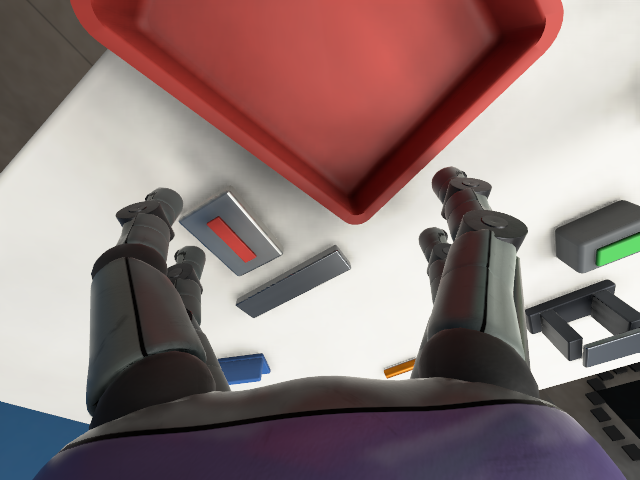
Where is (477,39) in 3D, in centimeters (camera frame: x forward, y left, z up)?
(13.2, -8.8, 11.2)

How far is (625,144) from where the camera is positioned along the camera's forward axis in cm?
17.6

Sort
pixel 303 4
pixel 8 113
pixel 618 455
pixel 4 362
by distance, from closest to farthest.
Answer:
pixel 303 4 < pixel 4 362 < pixel 8 113 < pixel 618 455

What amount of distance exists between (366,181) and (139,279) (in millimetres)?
148

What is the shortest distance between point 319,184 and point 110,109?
13.4 cm

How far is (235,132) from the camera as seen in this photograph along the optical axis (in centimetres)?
12.2

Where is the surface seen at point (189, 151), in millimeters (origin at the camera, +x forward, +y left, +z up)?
(159, 88, 60)

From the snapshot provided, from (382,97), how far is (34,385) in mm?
532

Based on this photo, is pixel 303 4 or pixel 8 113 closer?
pixel 303 4

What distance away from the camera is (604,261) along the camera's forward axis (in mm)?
201

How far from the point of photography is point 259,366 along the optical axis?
289 millimetres

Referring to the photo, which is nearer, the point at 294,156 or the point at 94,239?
the point at 294,156

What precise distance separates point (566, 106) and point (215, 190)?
25.0cm

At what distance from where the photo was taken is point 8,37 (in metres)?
0.65

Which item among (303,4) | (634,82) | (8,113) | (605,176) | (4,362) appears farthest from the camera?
(8,113)

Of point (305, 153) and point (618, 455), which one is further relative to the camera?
point (618, 455)

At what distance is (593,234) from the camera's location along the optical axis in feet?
0.64

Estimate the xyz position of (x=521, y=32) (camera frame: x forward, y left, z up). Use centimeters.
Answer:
(11.7, -10.1, 10.4)

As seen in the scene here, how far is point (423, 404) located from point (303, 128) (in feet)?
0.51

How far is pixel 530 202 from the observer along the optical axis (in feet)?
0.66

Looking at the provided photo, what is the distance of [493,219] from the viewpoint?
0.07 m

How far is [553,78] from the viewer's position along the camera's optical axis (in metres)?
0.15

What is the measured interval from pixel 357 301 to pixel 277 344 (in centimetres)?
12.0
